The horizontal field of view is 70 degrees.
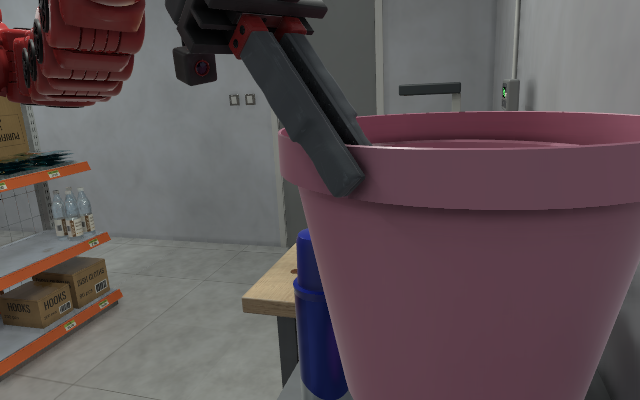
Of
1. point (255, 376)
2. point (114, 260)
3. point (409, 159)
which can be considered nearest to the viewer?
point (409, 159)

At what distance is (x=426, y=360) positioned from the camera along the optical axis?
0.862 feet

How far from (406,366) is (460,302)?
0.06m

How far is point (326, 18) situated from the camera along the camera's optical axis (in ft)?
10.86

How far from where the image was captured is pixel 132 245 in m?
4.13

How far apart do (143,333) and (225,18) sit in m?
2.69

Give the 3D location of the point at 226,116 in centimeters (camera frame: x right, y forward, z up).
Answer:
(-76.9, 373.5, 68.6)

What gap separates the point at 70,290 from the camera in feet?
8.81

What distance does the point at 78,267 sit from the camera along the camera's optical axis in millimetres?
2759

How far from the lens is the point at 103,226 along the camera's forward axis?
173.47 inches

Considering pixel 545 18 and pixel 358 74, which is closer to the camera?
pixel 545 18

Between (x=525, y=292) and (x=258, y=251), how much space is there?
3.66 metres

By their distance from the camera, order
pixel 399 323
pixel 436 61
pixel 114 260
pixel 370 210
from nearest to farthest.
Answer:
1. pixel 370 210
2. pixel 399 323
3. pixel 436 61
4. pixel 114 260

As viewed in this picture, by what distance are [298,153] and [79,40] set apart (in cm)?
31.2

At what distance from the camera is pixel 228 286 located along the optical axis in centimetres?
316.9

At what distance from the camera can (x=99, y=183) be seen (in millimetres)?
4288

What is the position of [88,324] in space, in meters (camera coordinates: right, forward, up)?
(-1.397, 2.742, -0.752)

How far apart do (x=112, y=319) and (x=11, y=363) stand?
608mm

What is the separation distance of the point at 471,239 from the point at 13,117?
3.19 metres

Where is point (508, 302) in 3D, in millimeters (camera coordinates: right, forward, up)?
(97, 234, -53)

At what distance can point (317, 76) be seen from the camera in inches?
9.79

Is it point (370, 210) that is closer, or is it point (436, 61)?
point (370, 210)

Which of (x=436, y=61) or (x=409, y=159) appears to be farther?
(x=436, y=61)
